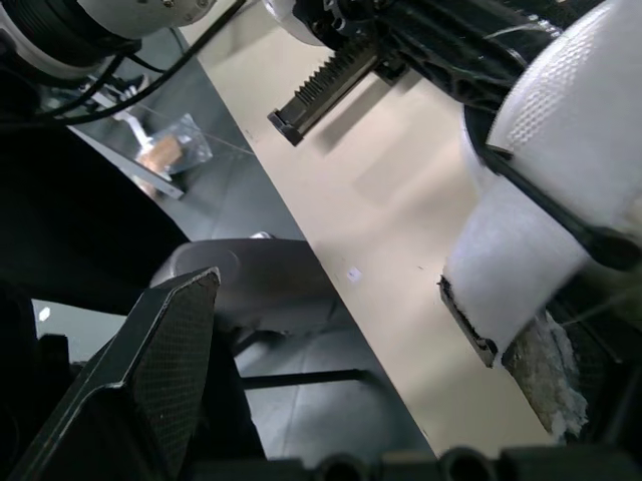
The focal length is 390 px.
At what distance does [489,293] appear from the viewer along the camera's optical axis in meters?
0.071

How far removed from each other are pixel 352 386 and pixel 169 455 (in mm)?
891

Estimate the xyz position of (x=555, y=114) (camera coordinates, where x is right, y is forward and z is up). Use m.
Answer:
(0.037, 0.061, 0.020)

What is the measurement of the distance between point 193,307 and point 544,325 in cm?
6.9

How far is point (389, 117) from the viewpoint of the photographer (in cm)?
17.2

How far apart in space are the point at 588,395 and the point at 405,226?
96mm

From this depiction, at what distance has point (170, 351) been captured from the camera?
7.2 centimetres

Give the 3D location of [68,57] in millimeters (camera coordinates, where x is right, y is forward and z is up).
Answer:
(-140, 211, 101)

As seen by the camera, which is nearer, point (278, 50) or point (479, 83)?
point (479, 83)

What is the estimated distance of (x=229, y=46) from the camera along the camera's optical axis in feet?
0.867

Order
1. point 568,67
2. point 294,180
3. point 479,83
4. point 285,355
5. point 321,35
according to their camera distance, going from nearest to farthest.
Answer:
1. point 568,67
2. point 479,83
3. point 321,35
4. point 294,180
5. point 285,355

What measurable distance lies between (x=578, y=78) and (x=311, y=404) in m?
0.976

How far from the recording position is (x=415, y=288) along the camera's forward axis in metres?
0.139

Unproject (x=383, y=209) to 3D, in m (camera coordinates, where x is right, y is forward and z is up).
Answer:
(0.024, 0.158, 0.013)

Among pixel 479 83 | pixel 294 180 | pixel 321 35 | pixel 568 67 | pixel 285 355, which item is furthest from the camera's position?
pixel 285 355

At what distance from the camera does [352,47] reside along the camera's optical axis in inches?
5.62

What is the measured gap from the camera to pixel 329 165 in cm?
18.0

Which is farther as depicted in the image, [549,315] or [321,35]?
[321,35]

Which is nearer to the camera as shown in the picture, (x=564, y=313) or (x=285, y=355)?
(x=564, y=313)

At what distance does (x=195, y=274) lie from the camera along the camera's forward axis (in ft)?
0.313

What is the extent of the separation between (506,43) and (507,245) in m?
0.041

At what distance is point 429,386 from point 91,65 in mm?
249

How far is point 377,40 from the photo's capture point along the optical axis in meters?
0.138
